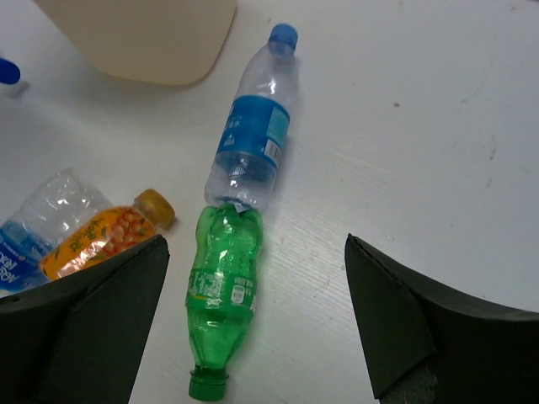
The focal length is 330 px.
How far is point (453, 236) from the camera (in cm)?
31.5
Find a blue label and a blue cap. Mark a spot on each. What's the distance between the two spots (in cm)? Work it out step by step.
Blue label: at (255, 130), depth ≈ 31.1 cm
Blue cap: at (283, 33), depth ≈ 37.1 cm
Difference across the image ≈ 12.9 cm
Depth difference = 37.1 - 31.1 = 6.0 cm
Distance = sqrt(difference across the image^2 + depth difference^2) = sqrt(12.9^2 + 6.0^2) = 14.2 cm
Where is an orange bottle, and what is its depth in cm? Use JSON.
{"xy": [116, 229], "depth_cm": 29.2}
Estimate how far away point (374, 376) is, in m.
0.108
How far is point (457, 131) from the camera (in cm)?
35.4
